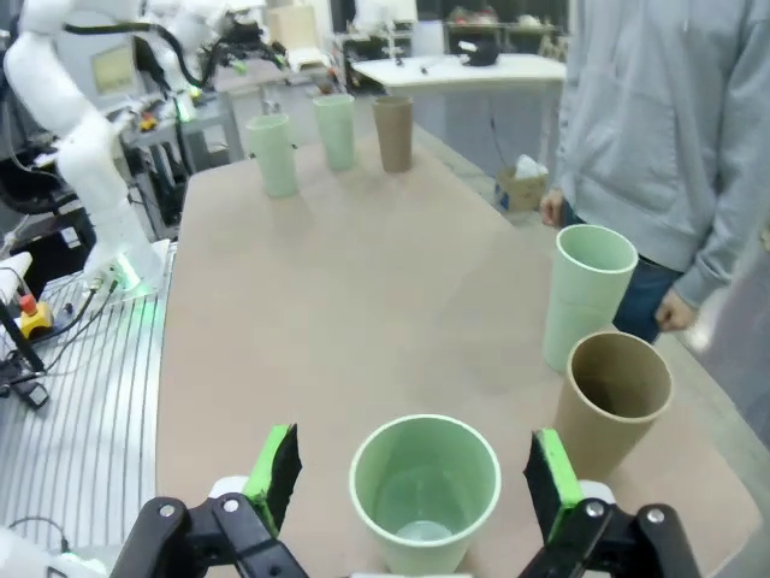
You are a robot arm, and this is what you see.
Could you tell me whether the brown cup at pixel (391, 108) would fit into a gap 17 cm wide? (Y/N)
Y

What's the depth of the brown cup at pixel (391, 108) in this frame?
around 83.7 cm

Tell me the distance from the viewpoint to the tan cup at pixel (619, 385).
around 32.7 cm

